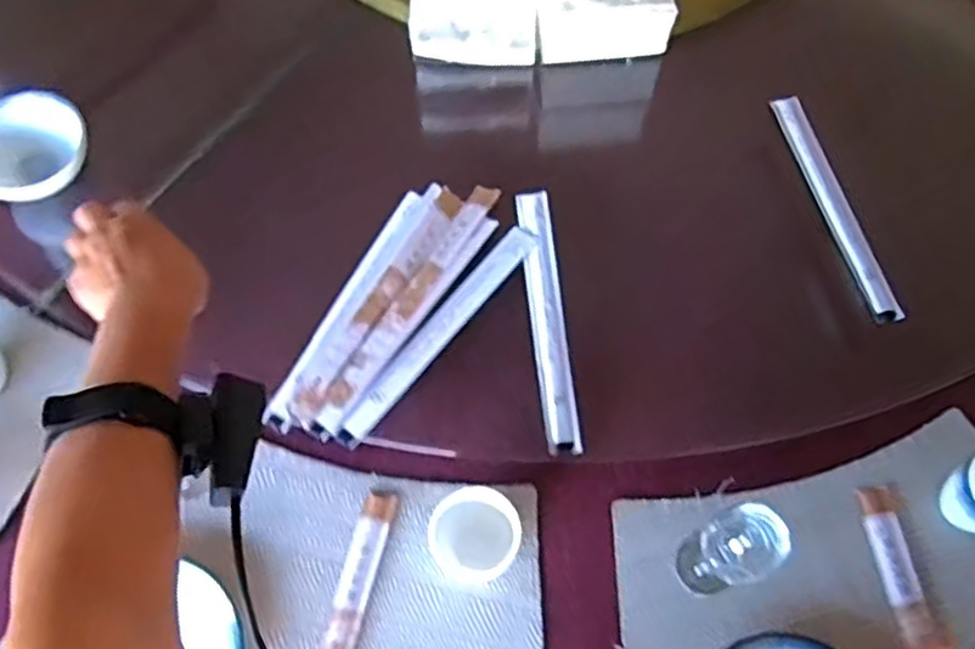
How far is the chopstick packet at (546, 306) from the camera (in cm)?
73.1
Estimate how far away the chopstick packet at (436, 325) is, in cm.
72.2
